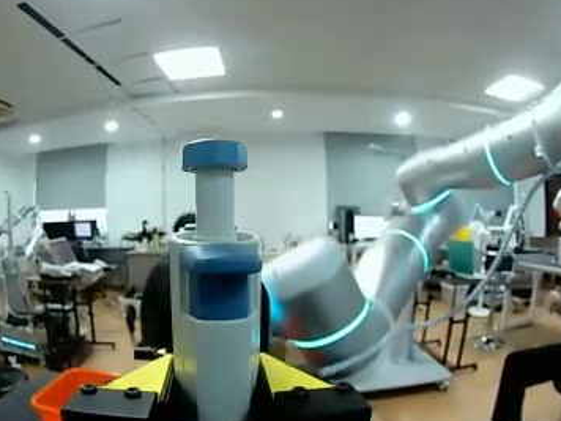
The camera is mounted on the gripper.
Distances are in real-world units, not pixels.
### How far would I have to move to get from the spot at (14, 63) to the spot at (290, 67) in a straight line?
roughly 8.8 feet

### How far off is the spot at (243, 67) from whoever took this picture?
roughly 10.3 feet

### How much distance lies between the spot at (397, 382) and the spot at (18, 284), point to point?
roughly 9.8 feet

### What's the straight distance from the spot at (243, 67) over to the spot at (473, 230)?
roughly 10.6 feet

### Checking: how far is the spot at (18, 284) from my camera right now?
roughly 6.9 feet

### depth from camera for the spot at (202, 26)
roughly 7.6 feet

